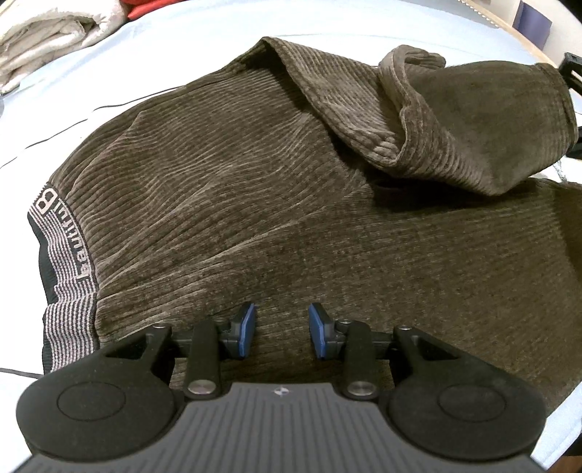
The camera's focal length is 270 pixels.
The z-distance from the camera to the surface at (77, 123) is 11 in.
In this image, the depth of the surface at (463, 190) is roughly 6 in.
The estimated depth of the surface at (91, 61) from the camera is 14 in.
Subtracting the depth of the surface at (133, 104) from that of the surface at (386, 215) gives -6 in.
